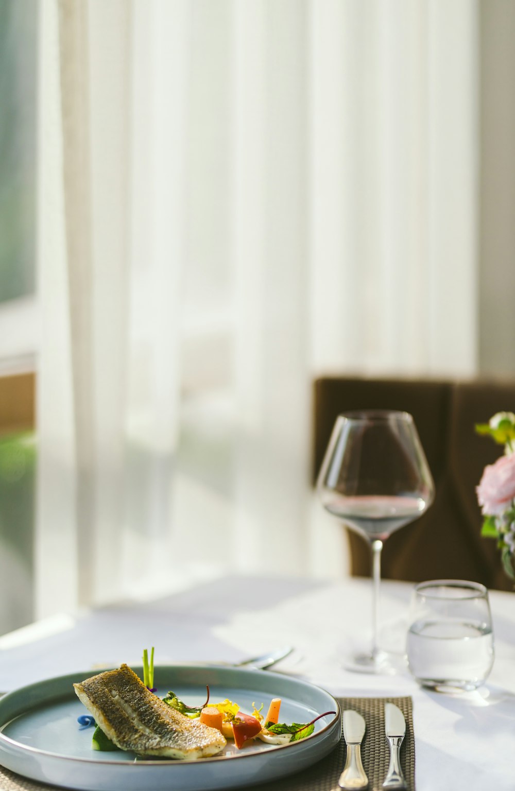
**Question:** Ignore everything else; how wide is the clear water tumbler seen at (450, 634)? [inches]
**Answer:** Something like 2.7 inches.

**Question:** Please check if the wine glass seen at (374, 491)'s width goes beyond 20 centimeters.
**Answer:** no

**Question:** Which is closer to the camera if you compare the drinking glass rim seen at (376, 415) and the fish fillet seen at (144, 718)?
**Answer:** It looks like the fish fillet is nearer.

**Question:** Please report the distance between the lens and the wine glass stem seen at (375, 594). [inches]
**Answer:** Roughly 47.6 inches.

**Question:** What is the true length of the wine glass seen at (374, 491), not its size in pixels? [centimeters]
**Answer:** Around 23.5 centimeters, longest side.

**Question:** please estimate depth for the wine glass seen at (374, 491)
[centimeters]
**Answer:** Maybe 121.6 centimeters.

